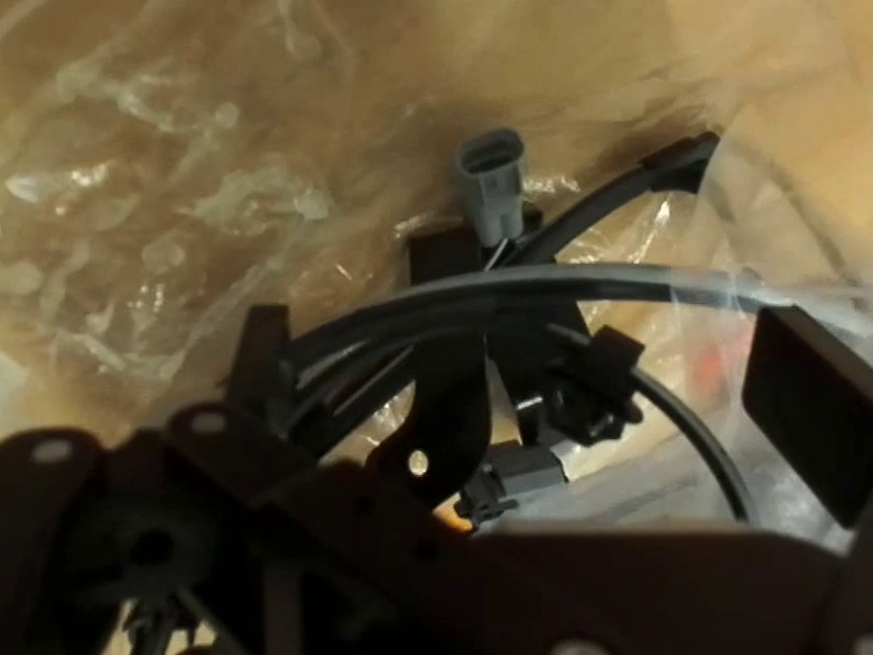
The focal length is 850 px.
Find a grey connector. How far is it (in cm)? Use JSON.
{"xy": [488, 156], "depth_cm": 22.4}
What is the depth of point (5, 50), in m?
0.182
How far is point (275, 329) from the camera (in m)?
0.143
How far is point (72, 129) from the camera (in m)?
0.195
